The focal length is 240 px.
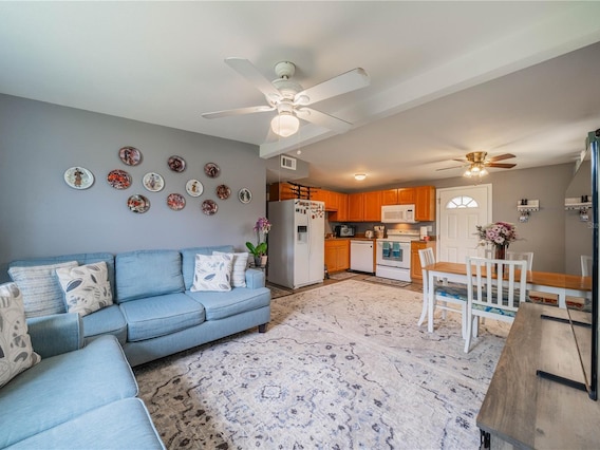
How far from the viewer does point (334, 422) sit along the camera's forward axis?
1.48 metres

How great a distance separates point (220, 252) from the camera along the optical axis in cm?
287

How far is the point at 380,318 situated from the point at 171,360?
2.43m

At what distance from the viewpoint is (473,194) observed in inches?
203

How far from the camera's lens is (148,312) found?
6.46ft

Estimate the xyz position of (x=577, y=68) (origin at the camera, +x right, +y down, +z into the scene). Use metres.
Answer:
(1.95, -1.11, 1.81)

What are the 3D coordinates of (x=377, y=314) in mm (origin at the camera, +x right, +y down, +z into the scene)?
(1030, 1212, 3300)

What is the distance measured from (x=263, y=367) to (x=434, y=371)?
141 centimetres

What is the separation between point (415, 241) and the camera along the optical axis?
545 cm

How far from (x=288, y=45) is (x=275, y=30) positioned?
0.15 metres

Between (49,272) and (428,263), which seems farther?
(428,263)

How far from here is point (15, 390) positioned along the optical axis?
0.99 meters

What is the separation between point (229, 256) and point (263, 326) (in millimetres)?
892

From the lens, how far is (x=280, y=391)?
1.72 meters

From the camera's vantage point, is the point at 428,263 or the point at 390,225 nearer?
the point at 428,263

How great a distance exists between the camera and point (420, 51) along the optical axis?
5.49ft

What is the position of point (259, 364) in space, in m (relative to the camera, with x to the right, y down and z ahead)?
(-0.36, 1.21, 2.04)

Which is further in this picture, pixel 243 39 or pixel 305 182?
pixel 305 182

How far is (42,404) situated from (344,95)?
2.72 metres

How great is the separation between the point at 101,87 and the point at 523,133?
4.44 meters

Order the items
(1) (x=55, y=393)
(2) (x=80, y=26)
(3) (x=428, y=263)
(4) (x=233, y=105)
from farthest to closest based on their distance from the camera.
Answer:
(3) (x=428, y=263) → (4) (x=233, y=105) → (2) (x=80, y=26) → (1) (x=55, y=393)

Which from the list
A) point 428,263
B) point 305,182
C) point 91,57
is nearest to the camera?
point 91,57

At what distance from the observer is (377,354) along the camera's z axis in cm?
226
